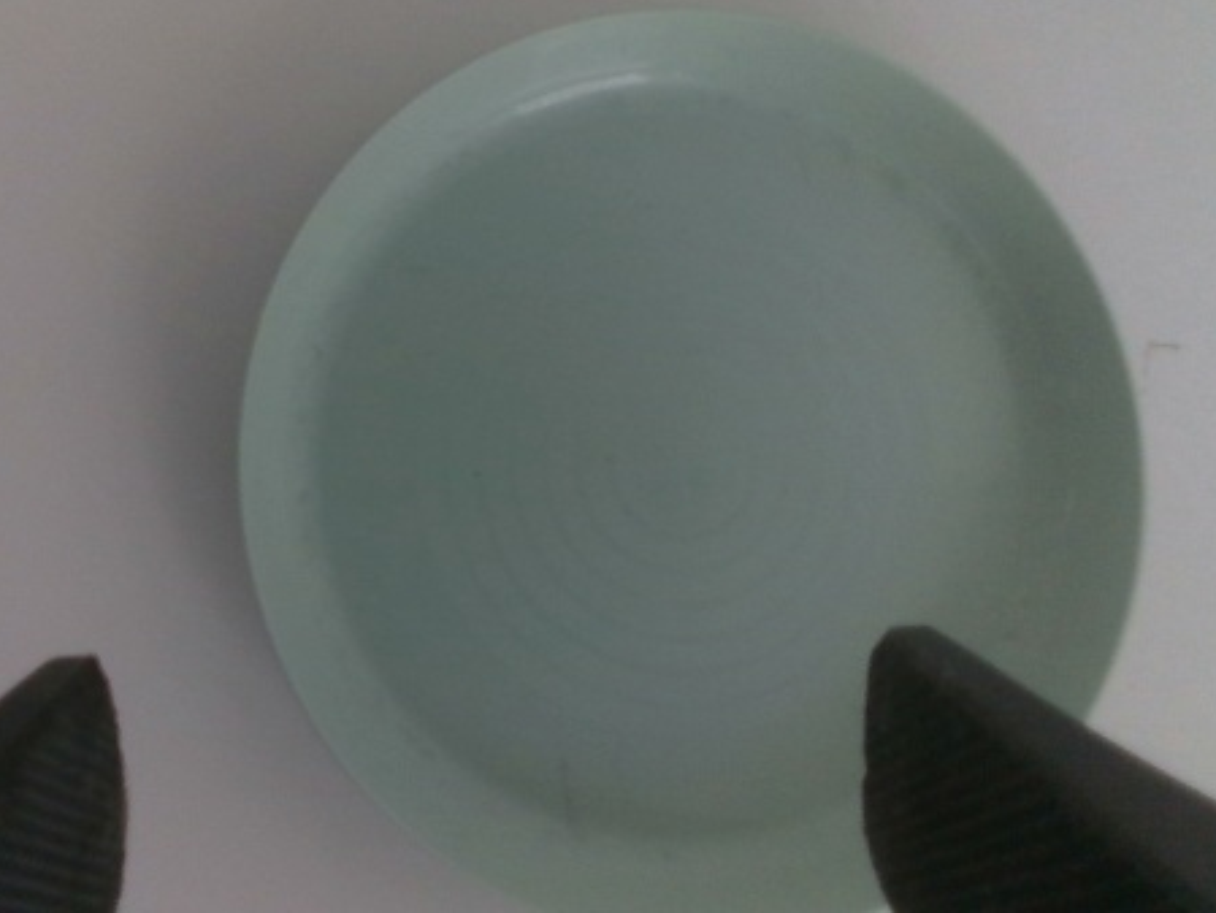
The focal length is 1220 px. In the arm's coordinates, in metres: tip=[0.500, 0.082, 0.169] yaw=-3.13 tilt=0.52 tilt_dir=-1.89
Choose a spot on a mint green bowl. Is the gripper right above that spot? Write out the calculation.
Mint green bowl: pixel (694, 426)
Where the gripper would land: (368, 659)
Error right in the picture ≈ 0.073 m
Error up in the picture ≈ 0.048 m
Picture right, in the arm's axes = (cos(yaw), sin(yaw)) = (cos(-3.13), sin(-3.13)) = (-1.000, -0.012)
Picture up, in the arm's axes = (-sin(yaw), cos(yaw)) = (0.012, -1.000)
Move = error right × picture right + error up × picture up = 0.073 × (-1.000, -0.012) + 0.048 × (0.012, -1.000) = (-0.072, -0.049) m
New position = tip + move = (0.500, 0.082) + (-0.072, -0.049) = (0.428, 0.033) m
Length of the move = √((-0.072)² + (-0.049)²) = 0.087 m
Lined up (within 0.02 m)? 0.087 ≥ 0.02, so no
